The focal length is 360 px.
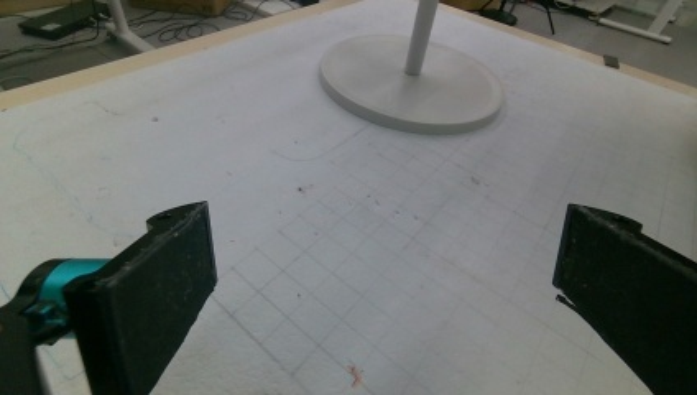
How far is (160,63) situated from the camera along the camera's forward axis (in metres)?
0.386

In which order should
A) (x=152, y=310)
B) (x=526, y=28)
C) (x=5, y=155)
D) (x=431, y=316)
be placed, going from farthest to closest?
1. (x=526, y=28)
2. (x=5, y=155)
3. (x=431, y=316)
4. (x=152, y=310)

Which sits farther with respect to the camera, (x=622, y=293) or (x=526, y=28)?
(x=526, y=28)

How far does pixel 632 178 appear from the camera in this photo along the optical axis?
0.329 metres

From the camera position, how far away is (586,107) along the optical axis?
0.418m

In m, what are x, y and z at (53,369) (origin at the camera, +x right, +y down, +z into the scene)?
(-0.142, 0.083, 0.170)

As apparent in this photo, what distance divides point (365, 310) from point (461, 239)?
9.1 cm

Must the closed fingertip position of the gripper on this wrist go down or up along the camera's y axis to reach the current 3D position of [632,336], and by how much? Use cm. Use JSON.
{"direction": "down", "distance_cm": 1.8}

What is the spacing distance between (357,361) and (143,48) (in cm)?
181.0

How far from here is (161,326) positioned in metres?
0.069

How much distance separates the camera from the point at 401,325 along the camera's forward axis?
204mm

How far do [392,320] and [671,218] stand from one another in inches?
10.47

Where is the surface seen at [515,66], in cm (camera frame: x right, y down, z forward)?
(22.3, -17.5, 47.6)

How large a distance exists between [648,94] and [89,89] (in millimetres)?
651

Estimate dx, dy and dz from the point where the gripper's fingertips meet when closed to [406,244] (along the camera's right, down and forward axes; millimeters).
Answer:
(30, 25, 132)

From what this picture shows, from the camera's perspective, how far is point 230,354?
18.4 centimetres

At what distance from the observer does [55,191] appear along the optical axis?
0.810 ft

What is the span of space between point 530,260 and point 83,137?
35.8 centimetres

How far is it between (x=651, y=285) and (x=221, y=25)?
7.544 ft

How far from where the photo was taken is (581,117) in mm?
400

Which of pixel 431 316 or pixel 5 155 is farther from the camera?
pixel 5 155

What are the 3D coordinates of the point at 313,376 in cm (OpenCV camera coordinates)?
(-1.8, 9.1, 18.0)

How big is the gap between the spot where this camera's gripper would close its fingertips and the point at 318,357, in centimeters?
11.0

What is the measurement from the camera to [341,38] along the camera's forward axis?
481 mm

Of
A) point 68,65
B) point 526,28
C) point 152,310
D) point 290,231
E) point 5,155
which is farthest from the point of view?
point 526,28

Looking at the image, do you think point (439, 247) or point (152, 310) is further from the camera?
point (439, 247)

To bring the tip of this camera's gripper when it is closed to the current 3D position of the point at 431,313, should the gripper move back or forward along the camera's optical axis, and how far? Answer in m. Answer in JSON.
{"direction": "forward", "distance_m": 0.098}
